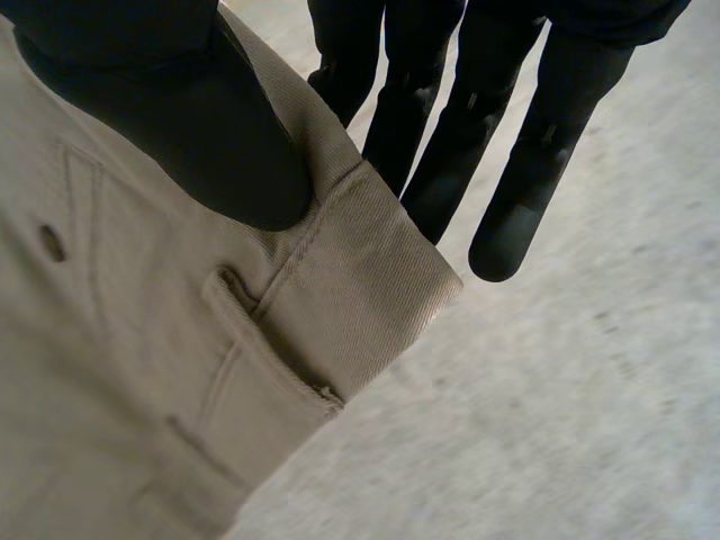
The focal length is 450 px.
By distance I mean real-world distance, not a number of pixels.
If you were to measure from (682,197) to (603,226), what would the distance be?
0.150 m

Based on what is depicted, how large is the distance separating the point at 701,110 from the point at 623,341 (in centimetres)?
42.1

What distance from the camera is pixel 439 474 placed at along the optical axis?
579 mm

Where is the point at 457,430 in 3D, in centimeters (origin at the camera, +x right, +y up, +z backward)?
(13.6, -22.1, -59.6)

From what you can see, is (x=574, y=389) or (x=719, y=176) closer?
(x=574, y=389)

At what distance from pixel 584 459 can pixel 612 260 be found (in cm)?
29.7

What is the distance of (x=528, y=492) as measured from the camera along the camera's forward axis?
1.916ft

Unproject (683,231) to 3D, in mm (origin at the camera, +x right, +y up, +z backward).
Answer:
(521, 56, -699)

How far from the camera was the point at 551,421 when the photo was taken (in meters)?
0.611

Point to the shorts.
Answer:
(170, 371)

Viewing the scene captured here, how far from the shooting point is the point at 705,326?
66.2 centimetres

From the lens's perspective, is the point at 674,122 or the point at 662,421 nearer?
the point at 662,421

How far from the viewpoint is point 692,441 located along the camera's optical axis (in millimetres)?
618

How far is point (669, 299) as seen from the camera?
0.670m

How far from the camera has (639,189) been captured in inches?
27.93

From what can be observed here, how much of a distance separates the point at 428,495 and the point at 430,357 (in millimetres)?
177

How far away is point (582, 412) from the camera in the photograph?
24.35 inches
